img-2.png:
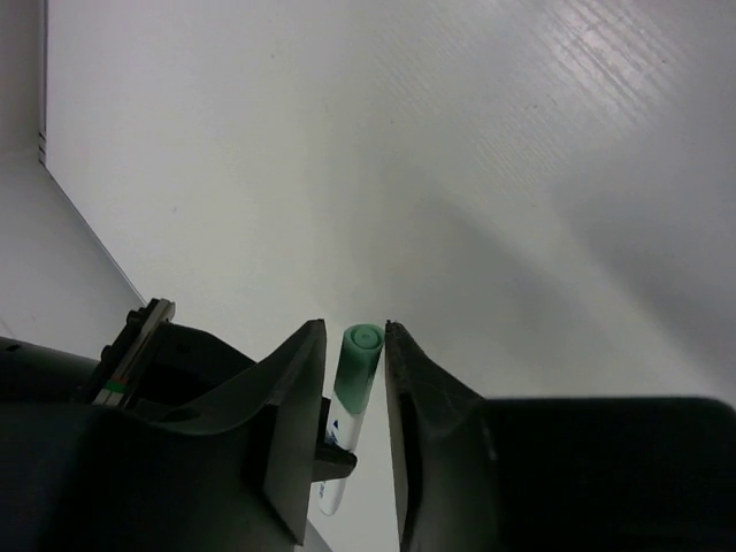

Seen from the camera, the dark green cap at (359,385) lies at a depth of 13.8 cm.
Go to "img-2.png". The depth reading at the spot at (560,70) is 23.8 cm.
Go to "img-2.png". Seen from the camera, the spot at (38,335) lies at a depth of 63.6 cm.
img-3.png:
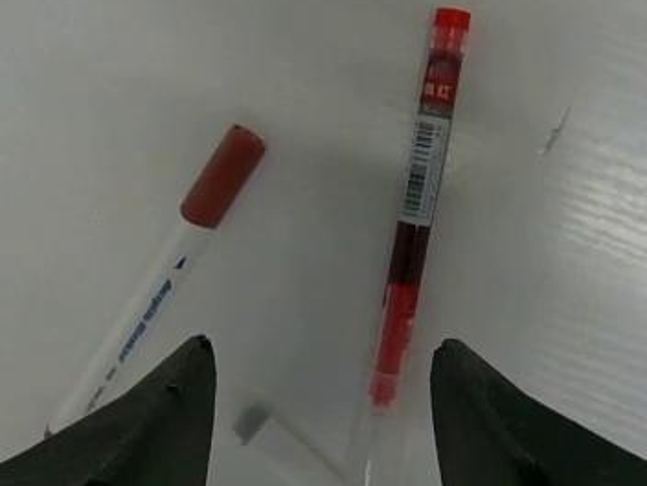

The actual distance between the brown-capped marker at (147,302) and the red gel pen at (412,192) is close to 9.0 cm.
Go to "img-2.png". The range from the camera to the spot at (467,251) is 31.4 cm.
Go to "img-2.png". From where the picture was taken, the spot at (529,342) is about 31.2 cm away.
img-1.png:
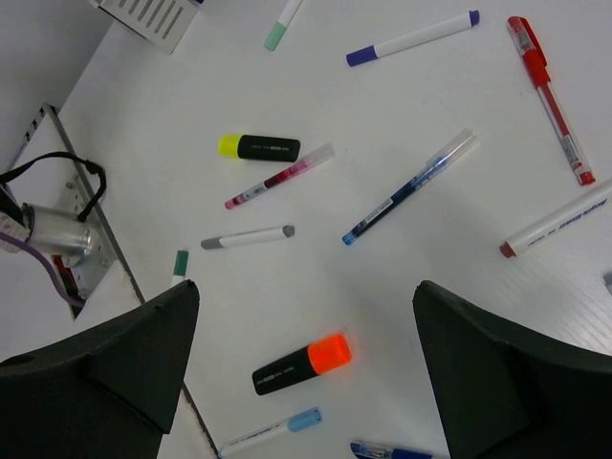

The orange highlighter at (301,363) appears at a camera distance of 33.6 cm.
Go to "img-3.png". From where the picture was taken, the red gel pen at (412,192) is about 20.1 cm away.
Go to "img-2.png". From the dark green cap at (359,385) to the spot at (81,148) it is 64.6 cm.
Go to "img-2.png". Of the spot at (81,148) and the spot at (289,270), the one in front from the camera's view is the spot at (289,270).
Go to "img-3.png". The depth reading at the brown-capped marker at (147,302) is 22.7 cm.
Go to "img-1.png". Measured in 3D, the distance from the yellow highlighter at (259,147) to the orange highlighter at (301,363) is 22.4 cm.
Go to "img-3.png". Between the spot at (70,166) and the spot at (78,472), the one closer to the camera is the spot at (78,472).
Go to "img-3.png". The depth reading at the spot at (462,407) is 11.2 cm.
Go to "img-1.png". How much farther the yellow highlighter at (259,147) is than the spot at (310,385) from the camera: 6.0 cm.
